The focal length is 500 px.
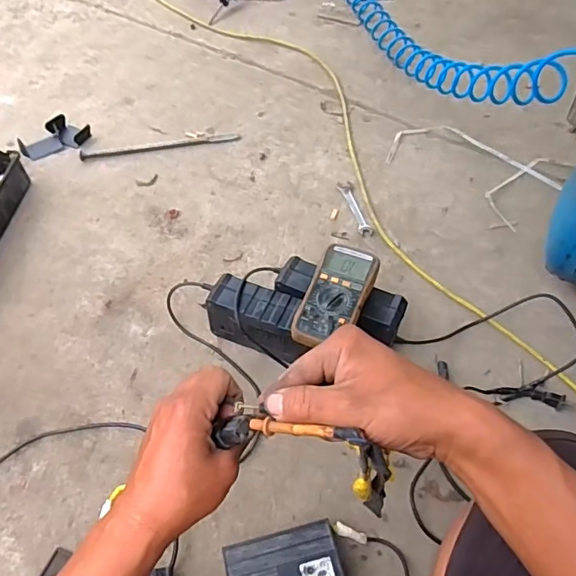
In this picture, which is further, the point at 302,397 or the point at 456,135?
the point at 456,135

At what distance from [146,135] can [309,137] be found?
350 millimetres

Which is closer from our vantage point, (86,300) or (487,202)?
(86,300)

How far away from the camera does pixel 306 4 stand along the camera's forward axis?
52.61 inches

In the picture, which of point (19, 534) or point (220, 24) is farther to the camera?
point (220, 24)

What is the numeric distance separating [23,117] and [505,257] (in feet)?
3.428

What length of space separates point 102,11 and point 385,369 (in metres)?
1.397

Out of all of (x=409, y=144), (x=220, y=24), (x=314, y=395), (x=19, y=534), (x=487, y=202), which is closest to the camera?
(x=314, y=395)

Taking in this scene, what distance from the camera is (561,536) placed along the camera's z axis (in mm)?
280

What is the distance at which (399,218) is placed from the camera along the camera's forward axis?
952 millimetres

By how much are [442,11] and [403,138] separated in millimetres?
474

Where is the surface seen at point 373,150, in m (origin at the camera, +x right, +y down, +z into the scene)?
(0.176, -0.283, 1.050)

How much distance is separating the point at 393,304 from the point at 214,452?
0.461 meters

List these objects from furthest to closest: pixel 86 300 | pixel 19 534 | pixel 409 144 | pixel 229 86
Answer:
pixel 229 86 > pixel 409 144 > pixel 86 300 > pixel 19 534

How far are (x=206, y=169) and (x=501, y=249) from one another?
58.9 centimetres

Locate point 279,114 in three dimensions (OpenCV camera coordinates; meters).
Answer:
(-0.019, -0.386, 1.126)

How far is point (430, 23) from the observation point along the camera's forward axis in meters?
1.276

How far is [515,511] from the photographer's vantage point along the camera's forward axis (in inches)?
11.51

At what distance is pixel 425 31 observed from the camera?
1.260 metres

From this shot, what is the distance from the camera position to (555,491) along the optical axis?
0.283m

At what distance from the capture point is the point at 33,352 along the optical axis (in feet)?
2.622

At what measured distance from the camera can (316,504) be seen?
0.679 meters

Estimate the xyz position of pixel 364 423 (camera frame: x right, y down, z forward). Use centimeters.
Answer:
(4.6, 8.3, 30.1)
